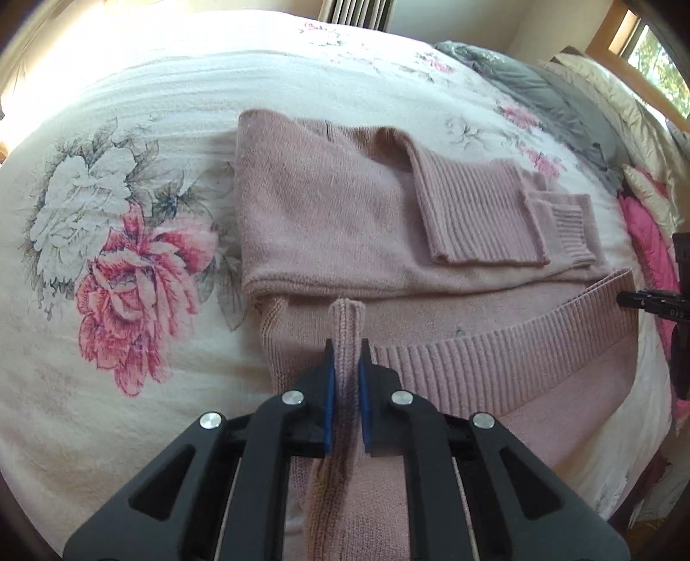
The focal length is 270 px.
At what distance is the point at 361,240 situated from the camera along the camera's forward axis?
193 mm

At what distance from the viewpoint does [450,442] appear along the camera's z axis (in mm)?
62

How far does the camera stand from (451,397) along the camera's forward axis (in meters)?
0.15

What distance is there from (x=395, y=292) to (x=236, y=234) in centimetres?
11.7

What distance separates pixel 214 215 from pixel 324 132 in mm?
129

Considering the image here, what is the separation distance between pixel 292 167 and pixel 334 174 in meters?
0.04

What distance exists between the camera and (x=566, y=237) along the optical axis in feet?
0.89

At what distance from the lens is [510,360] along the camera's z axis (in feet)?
0.54

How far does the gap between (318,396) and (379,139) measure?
0.25m

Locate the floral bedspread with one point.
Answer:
[108, 268]

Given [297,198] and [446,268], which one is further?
[446,268]

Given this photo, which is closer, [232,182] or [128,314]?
[128,314]

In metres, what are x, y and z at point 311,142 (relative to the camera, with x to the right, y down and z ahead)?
(-0.029, -0.117, 0.195)

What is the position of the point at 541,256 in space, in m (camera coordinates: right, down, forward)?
(0.217, -0.032, 0.238)

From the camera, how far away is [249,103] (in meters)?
0.22

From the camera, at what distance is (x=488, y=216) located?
0.24 metres

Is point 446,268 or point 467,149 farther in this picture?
point 467,149

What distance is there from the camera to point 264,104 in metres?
0.22
